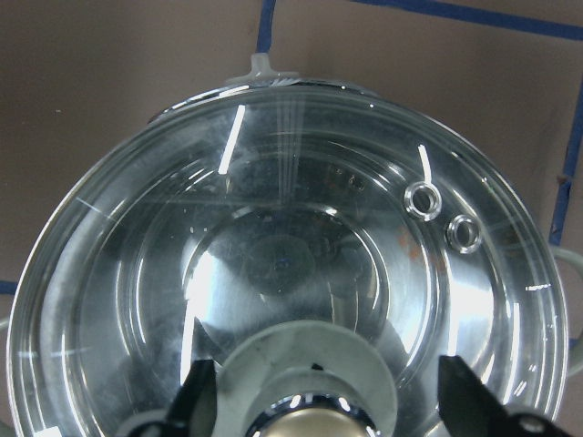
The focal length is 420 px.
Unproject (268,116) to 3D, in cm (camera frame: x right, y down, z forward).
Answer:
(-1.1, -4.3, 17.8)

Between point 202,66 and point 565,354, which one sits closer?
point 565,354

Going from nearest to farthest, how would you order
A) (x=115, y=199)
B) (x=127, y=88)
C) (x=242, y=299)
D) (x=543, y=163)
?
(x=115, y=199) → (x=242, y=299) → (x=127, y=88) → (x=543, y=163)

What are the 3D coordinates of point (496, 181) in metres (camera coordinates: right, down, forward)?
(0.085, -0.016, 0.177)

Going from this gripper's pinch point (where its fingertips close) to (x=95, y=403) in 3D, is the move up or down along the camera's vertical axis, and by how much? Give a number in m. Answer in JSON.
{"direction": "down", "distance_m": 0.027}

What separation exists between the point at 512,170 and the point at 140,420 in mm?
306

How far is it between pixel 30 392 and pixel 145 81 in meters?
0.20

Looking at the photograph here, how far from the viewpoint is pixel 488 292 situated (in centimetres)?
20.6

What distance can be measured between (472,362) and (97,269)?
19.1 cm

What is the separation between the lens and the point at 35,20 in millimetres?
282

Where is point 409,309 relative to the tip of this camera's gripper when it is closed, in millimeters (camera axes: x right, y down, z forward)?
(60, -1, 103)

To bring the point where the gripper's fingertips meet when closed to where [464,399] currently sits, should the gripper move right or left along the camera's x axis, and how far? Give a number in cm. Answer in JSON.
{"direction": "right", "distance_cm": 3.8}

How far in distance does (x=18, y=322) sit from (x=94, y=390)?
0.05m

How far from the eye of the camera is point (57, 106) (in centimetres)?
29.0

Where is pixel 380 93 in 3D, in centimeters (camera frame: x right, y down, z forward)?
(6.2, -9.0, 30.5)

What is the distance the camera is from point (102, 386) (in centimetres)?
19.8

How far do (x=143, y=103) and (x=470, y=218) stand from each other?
0.737 feet

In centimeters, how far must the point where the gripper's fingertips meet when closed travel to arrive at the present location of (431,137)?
10.4

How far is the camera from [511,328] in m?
0.20

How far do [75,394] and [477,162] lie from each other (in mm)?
200

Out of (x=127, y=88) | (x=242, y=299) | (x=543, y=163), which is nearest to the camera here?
(x=242, y=299)

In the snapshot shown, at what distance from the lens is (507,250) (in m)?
0.19

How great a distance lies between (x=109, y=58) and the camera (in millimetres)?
288

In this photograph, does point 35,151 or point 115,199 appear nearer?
point 115,199

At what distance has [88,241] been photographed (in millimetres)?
176

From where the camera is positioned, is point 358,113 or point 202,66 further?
point 202,66

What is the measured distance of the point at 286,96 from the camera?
17.3 cm
